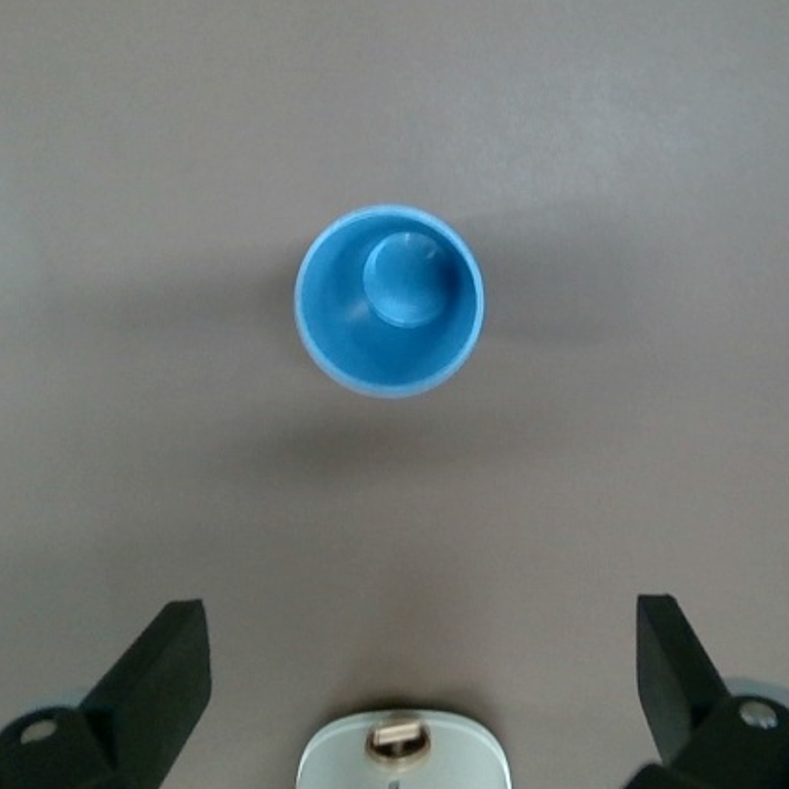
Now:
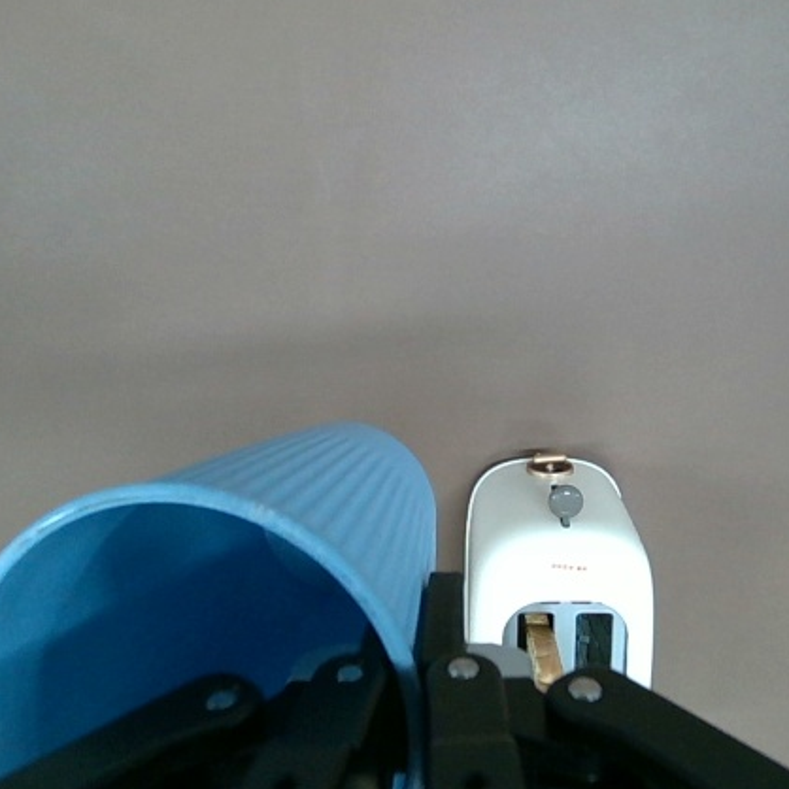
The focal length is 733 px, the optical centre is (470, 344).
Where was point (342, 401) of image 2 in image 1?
[122, 630]
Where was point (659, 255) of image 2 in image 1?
[553, 438]
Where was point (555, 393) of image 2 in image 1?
[414, 620]
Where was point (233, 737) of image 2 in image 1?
on the gripper
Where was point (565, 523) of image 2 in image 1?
out of view
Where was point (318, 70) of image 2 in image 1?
[53, 185]
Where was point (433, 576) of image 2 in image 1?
on the gripper
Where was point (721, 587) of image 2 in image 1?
out of view
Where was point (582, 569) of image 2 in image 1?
out of view
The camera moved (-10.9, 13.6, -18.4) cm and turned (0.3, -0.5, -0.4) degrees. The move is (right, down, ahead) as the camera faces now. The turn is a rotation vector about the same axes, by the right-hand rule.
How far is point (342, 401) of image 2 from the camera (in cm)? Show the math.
In image 1: (122, 630)
Lens distortion: small
With the camera's turn undone = (122, 630) rotated by (-0.3, 0.5, 0.4) degrees = (127, 631)
Parallax in y = 631 − 401 = 230 px
Pixels from centre = 631 − 344 = 287 px
Depth = (focal length × move down − pixels from centre × move ahead) ÷ parallax = (733 × 13.6 − 287 × (-18.4)) ÷ 230 = (9968.8 − (-5280.8)) ÷ 230 = 15249.6 ÷ 230 = 66.3 cm
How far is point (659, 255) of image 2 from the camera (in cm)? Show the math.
In image 1: (553, 438)
Lens distortion: small
With the camera's turn undone = (553, 438) rotated by (-0.3, 0.5, 0.4) degrees = (559, 443)
Parallax in y = 443 − 255 = 188 px
Pixels from centre = 443 − 344 = 99 px
Depth = (focal length × move down − pixels from centre × move ahead) ÷ parallax = (733 × 13.6 − 99 × (-18.4)) ÷ 188 = (9968.8 − (-1821.6)) ÷ 188 = 11790.4 ÷ 188 = 62.7 cm
